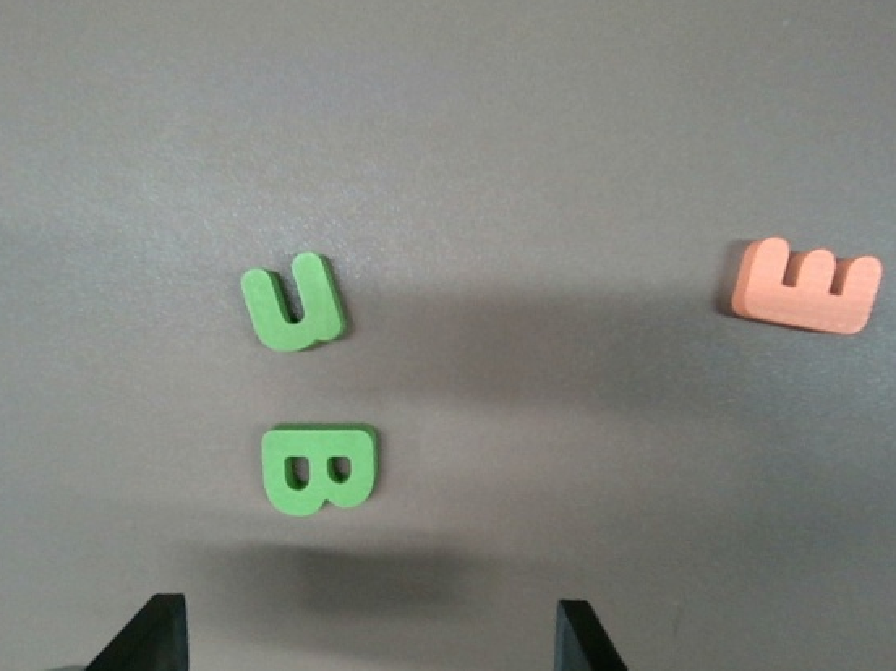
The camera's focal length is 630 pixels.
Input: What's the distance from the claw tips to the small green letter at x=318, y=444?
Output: roughly 2 in
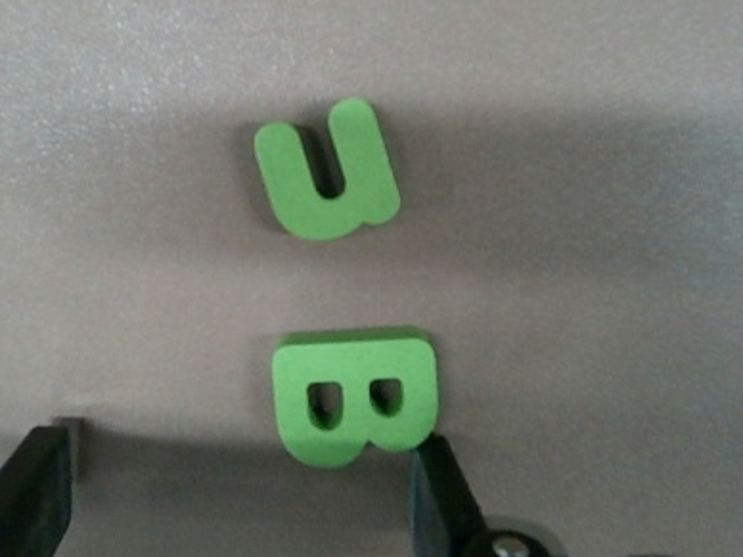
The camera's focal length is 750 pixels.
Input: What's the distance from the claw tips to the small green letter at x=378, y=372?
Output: roughly 2 in
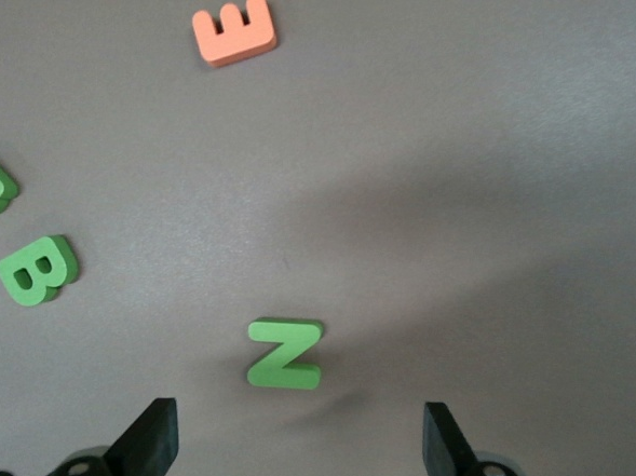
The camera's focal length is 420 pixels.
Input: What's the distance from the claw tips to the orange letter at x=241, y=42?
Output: roughly 6 in
